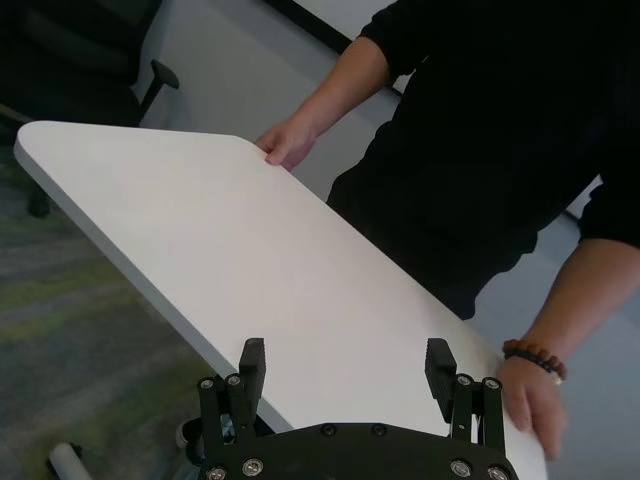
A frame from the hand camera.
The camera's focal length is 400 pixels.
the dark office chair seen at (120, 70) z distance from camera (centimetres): 160
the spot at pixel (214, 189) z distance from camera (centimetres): 47
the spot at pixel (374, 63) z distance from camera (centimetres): 70
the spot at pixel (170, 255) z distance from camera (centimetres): 33
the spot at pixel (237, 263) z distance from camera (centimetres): 38
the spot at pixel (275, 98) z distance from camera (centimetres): 145
